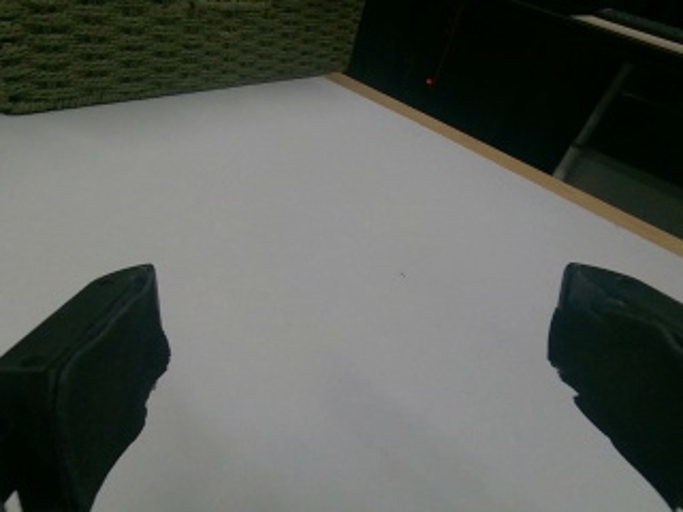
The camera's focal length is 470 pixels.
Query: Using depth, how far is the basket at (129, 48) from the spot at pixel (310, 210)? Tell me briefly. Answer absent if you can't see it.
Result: Straight line: 7.4 in.
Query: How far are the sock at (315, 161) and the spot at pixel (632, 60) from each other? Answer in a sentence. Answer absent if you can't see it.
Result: absent
